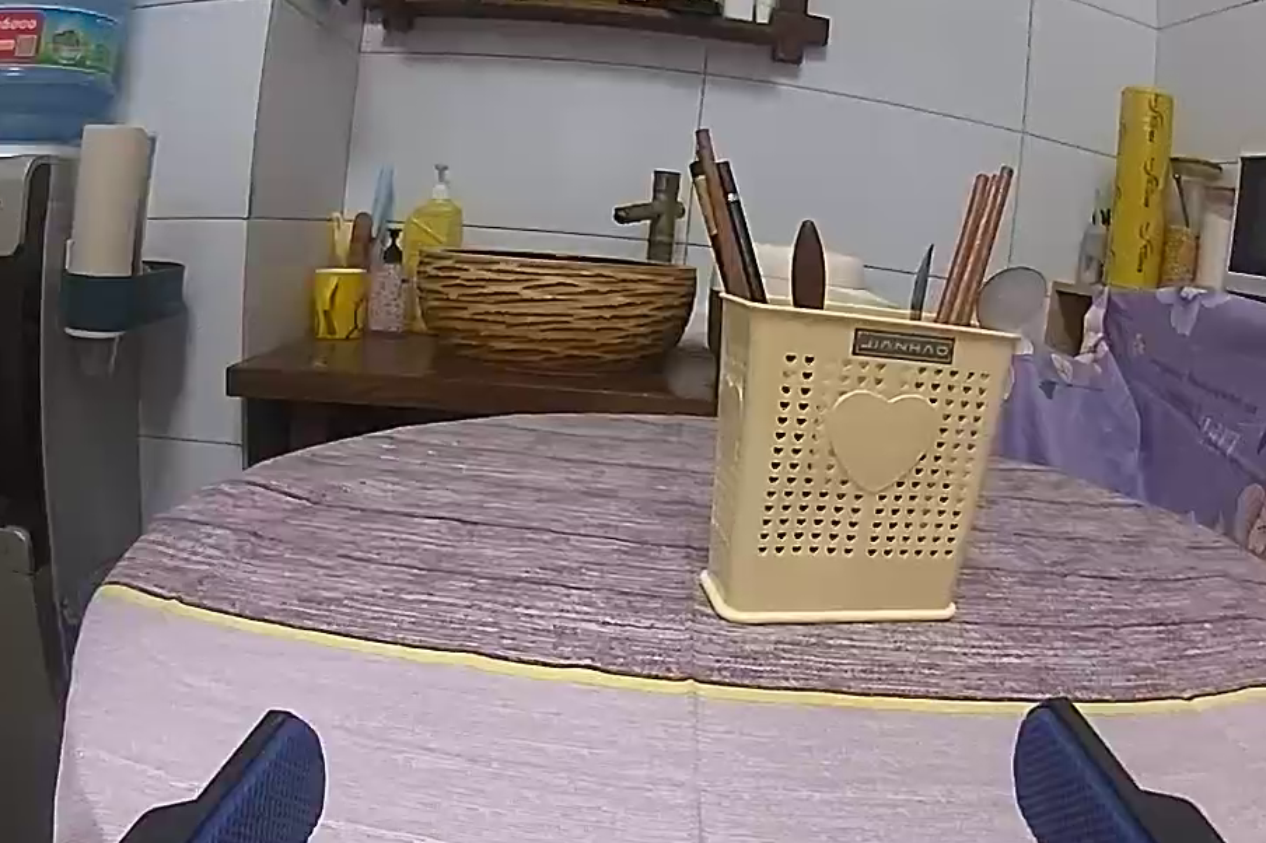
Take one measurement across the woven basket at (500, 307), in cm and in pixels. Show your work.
Physical size ≈ 13.5 cm
Opposite edges: (551, 367), (558, 256)
Size in pixels = √((558 − 551)² + (367 − 256)²) = 111 px
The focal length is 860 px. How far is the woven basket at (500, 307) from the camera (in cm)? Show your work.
Distance from the camera = focal length × physical size ÷ size in pixels = 860 × 13.5 ÷ 111 = 104.6 cm
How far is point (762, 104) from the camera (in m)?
1.366
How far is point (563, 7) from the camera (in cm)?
121.6
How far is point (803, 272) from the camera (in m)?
0.377
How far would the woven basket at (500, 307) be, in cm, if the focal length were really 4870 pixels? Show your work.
Distance from the camera = focal length × physical size ÷ size in pixels = 4870 × 13.5 ÷ 111 = 592.3 cm
